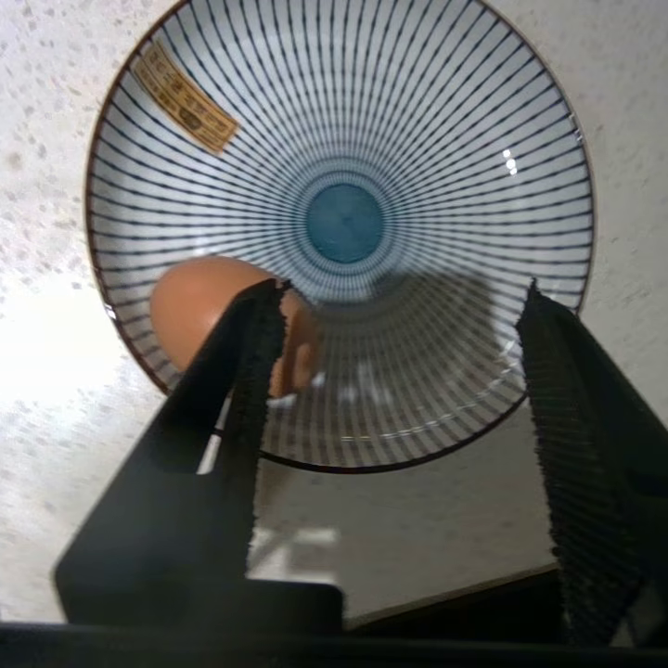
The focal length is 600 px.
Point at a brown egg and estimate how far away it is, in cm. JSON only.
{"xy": [199, 286], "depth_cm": 18.2}
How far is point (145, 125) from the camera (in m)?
0.207
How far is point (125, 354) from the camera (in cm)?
22.2
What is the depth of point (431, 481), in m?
0.245
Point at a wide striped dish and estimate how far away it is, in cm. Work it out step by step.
Pixel: (392, 186)
Edges: (89, 236), (592, 236)
Size in pixels = 592 − 89 = 503 px
Actual size ≈ 18.0 cm
Distance from the camera = focal length × actual size ÷ size in pixels = 600 × 18.0 ÷ 503 = 21.5 cm
